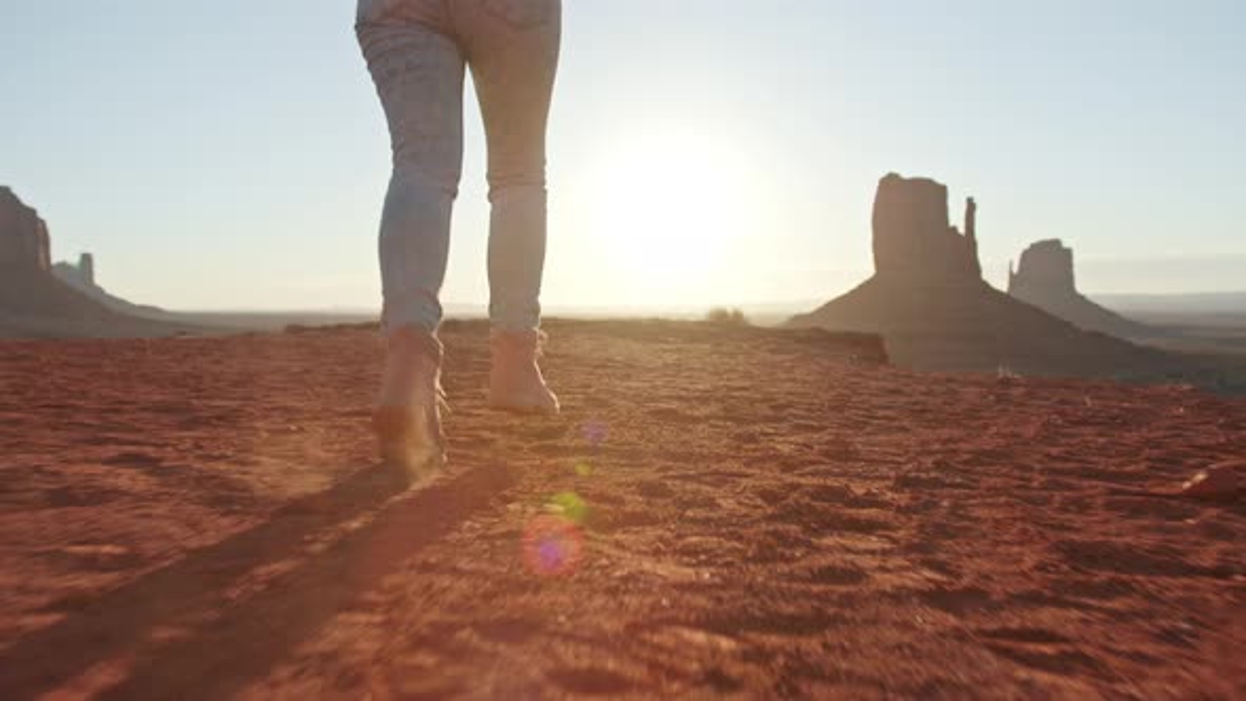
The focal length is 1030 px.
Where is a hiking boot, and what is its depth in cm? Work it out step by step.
Location: (410, 404)
Edges: (410, 330), (412, 478)
Span in the image = √((412 − 410)² + (478 − 330)²) = 148 px
Physical span ≈ 26.0 cm
Depth = focal length × physical span / span in the image = 1030 × 26.0 / 148 = 180.9 cm
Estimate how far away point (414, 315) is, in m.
1.83
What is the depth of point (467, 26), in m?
2.01
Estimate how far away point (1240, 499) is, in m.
1.66
